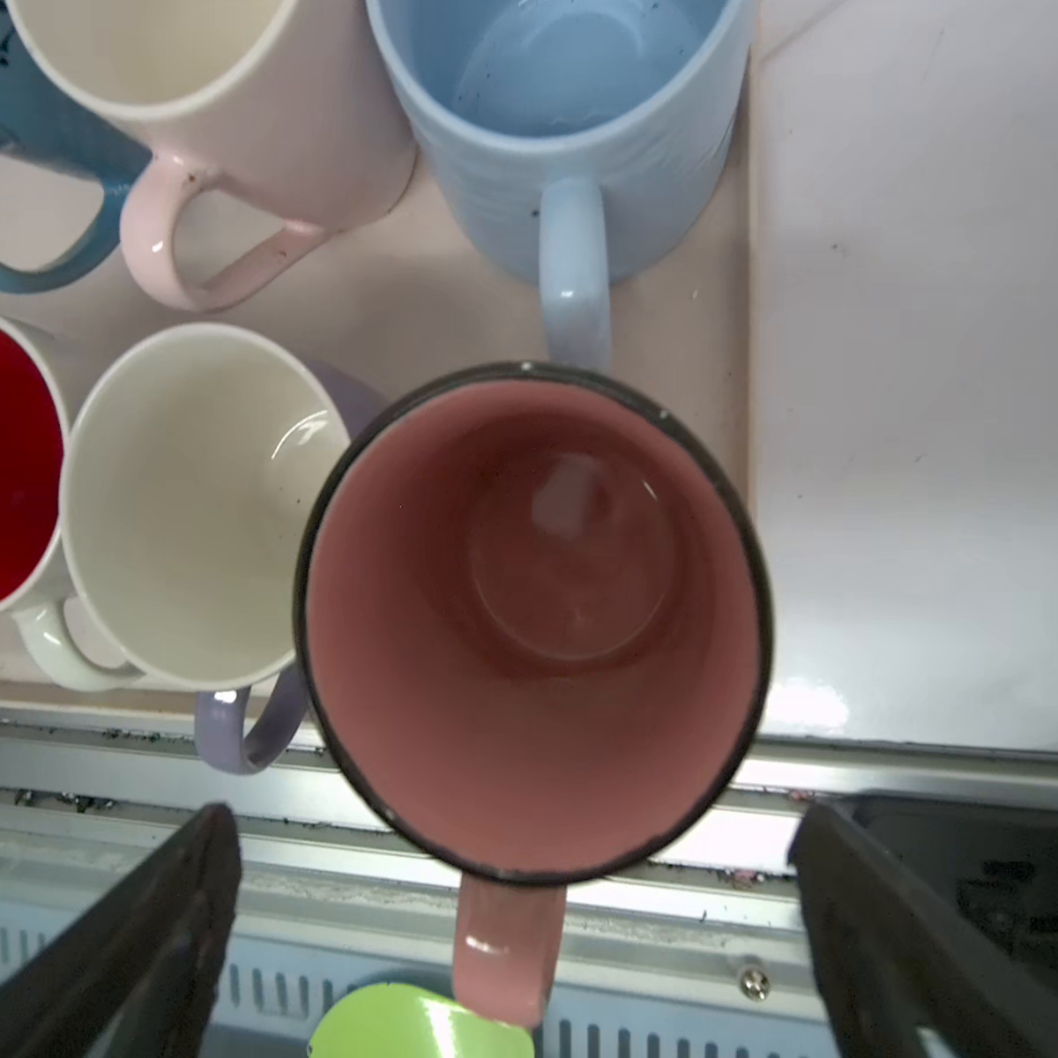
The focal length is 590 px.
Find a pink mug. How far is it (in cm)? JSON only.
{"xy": [535, 611], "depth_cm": 21.5}
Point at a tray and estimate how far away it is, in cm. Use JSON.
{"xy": [394, 302], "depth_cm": 22.9}
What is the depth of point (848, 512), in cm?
20.5
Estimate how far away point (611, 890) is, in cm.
22.6
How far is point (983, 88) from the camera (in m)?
0.193
